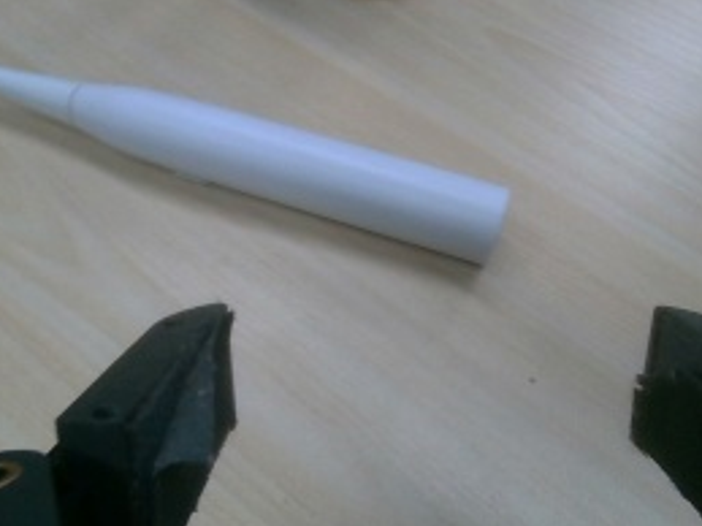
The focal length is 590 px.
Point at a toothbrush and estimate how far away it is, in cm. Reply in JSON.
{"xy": [413, 201], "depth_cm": 18.0}
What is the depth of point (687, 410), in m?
0.086
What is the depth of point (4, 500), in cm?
5.9
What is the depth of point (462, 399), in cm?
17.1
